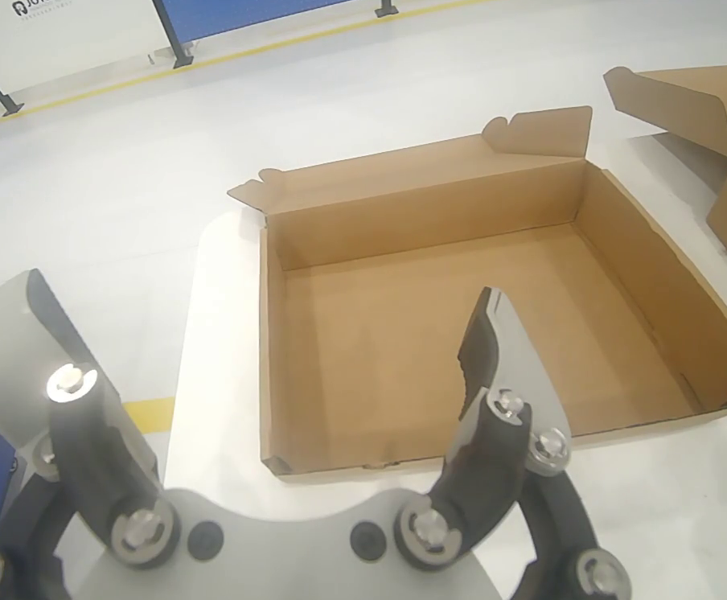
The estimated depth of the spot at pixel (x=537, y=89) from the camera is 188.6 centimetres.
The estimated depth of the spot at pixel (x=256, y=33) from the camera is 261.2 centimetres.
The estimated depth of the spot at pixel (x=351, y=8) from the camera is 261.3 centimetres.
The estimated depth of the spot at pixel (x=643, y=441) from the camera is 30.1 centimetres.
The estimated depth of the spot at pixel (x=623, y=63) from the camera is 195.2 centimetres.
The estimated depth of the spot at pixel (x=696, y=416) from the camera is 26.7 centimetres.
